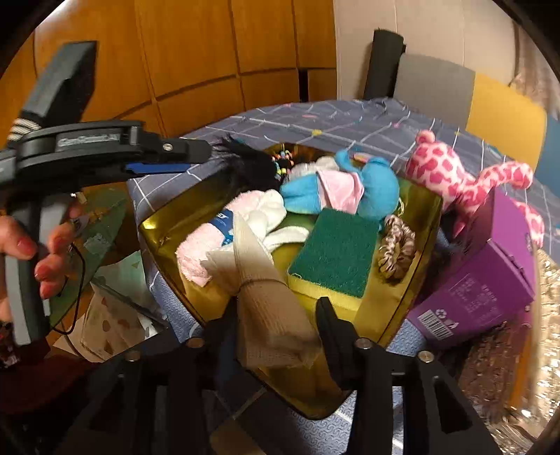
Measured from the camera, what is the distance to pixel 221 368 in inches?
2.71

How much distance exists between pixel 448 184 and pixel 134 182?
2.110 feet

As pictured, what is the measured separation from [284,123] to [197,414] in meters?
0.66

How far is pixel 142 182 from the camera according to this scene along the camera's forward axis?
0.42 meters

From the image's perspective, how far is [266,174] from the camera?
0.890ft

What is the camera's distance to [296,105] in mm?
717

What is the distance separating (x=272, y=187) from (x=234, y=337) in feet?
0.75

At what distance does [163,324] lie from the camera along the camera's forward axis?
456 millimetres

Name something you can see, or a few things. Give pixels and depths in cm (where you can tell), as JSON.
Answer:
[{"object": "purple box", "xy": [490, 280]}, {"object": "beige cloth", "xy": [266, 298]}, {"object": "scrunchie", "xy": [399, 245], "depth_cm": 20.8}, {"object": "green sponge", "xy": [336, 252], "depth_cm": 19.7}, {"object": "wooden wardrobe", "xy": [193, 53]}]

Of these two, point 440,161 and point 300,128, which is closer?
point 440,161

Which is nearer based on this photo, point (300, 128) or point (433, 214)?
point (433, 214)

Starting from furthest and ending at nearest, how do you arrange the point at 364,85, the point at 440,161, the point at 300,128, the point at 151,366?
1. the point at 364,85
2. the point at 300,128
3. the point at 440,161
4. the point at 151,366

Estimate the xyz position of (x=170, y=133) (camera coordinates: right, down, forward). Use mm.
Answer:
(-423, -439, 694)

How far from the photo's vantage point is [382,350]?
69 mm

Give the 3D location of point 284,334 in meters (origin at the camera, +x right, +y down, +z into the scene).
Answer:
(0.003, 0.039, 0.089)

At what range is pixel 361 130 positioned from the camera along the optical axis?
50.0 cm

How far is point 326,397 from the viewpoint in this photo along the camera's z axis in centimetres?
13.3

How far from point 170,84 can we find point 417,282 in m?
0.92
